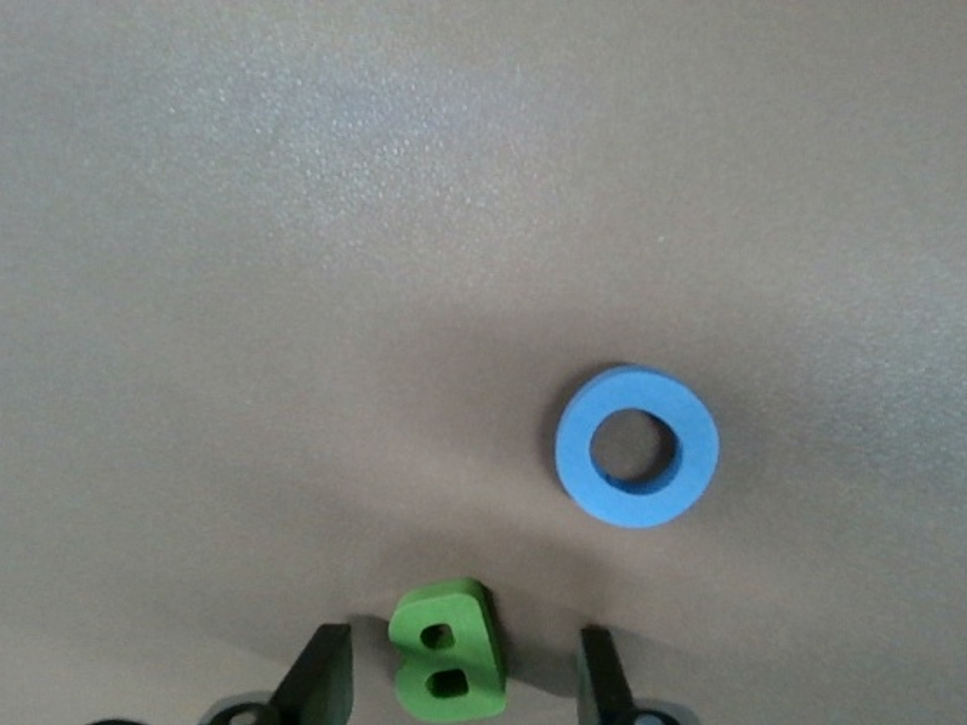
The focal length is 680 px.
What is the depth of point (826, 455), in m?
0.141
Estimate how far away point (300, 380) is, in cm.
14.8
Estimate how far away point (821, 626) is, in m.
0.150
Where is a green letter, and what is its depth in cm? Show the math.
Pixel: (448, 652)
Edge pixels: (437, 582), (456, 720)
Apparent size = sqrt((456 - 437)^2 + (720 - 582)^2) = 139 px
True size ≈ 3.3 cm
Distance = focal length * true size / apparent size = 680 * 3.3 / 139 = 16.1 cm
